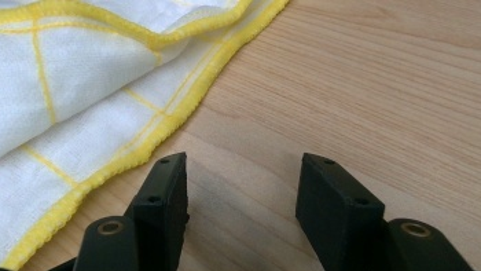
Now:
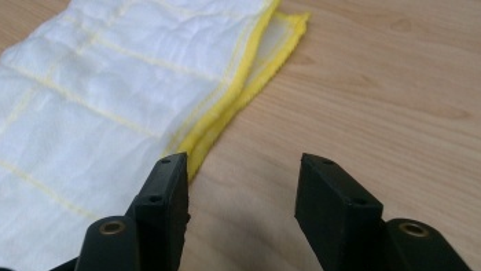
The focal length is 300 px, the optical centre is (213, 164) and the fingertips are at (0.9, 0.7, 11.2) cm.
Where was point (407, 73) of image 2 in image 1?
[429, 4]
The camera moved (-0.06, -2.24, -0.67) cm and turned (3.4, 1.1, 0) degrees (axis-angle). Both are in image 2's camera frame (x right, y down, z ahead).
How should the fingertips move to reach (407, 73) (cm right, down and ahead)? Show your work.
In image 1: (429, 4)
Lens distortion: small
Corrected for the turn = (429, 4) rotated by (-3.4, -1.1, 0) degrees = (414, 28)
Disparity in y = 28 - 73 = -45 px
Pixels from centre = 28 - 164 = -136 px
Depth = (focal length × move down - pixels from centre × move ahead) / disparity = (300 × (-2.24) - (-136) × (-0.67)) / (-45) = (-672 - 91.12) / (-45) = -763.12 / (-45) = 17.0 cm
Right of the camera = (x - centre x) × depth / focal length = (407 - 213) × 17.0 / 300 = 11.0 cm
Down from the camera = (y - centre y) × depth / focal length = (73 - 164) × 17.0 / 300 = -5.2 cm
From the fingertips = (right, down, depth) - fingertips = (11.0, -5.2, 17.0) - (0.9, 0.7, 11.2) = (10.1, -5.9, 5.8) cm
Between the fingers? no
